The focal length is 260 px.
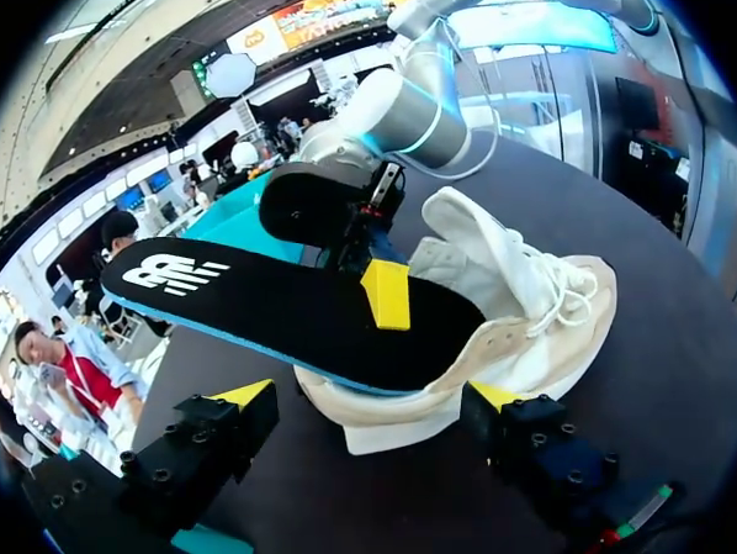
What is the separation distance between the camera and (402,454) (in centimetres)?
17.3

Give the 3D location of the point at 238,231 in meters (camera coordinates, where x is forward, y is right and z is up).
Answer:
(0.385, -0.212, 0.076)

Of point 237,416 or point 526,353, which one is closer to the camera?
point 237,416

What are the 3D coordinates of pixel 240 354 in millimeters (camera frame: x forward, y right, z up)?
(330, -183, -110)

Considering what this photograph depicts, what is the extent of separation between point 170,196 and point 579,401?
652.7 centimetres

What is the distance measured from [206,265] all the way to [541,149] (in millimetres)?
2275

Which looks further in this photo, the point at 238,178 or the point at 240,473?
the point at 238,178

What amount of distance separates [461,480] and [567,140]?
81.35 inches

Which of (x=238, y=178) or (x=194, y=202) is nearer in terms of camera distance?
(x=238, y=178)

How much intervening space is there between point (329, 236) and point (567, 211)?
376 mm

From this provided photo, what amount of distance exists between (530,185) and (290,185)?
45.1 centimetres

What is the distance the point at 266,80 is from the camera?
16.252 feet

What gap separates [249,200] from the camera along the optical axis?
2.319 ft

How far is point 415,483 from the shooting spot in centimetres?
15.0

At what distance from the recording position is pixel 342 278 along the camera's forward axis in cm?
15.5

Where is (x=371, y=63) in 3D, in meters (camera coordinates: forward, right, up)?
(4.844, 0.062, 5.272)

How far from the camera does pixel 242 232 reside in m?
0.388

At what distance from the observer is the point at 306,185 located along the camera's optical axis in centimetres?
18.9

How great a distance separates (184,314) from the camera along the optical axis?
0.313ft

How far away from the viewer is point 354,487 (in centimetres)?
16.0

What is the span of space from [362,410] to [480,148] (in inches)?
30.27

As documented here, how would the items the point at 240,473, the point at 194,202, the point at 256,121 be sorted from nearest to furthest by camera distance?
the point at 240,473 → the point at 194,202 → the point at 256,121

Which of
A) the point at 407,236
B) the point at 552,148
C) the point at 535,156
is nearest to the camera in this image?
the point at 407,236
